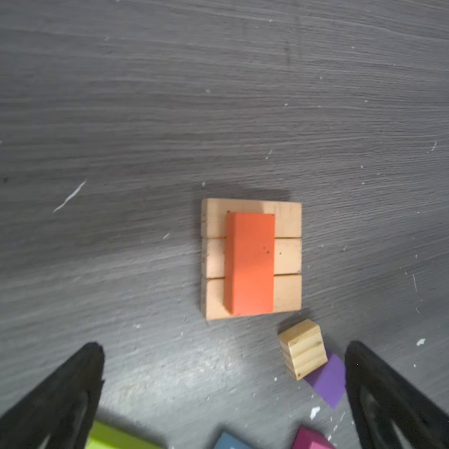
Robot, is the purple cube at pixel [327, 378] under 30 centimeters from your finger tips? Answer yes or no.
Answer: yes
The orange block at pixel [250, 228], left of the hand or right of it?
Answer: right
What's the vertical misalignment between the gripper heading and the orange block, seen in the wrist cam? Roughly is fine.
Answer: up 1 centimeter
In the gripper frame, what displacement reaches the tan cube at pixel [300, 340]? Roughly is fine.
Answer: right 6 centimeters, down 7 centimeters, forward 7 centimeters
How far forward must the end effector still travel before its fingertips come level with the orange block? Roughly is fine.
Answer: 8 centimeters
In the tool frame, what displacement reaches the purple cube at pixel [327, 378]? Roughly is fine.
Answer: right 9 centimeters, down 10 centimeters, forward 6 centimeters
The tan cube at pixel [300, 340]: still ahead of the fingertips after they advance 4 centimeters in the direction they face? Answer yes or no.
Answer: yes
